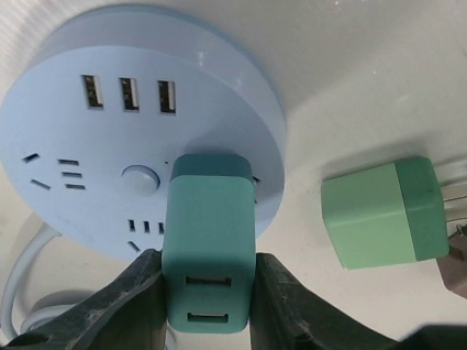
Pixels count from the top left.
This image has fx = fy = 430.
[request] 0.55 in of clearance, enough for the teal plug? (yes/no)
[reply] no
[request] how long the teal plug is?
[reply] around 2.3 in
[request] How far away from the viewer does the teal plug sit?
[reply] around 4.7 in
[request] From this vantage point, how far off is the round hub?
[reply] around 5.5 in
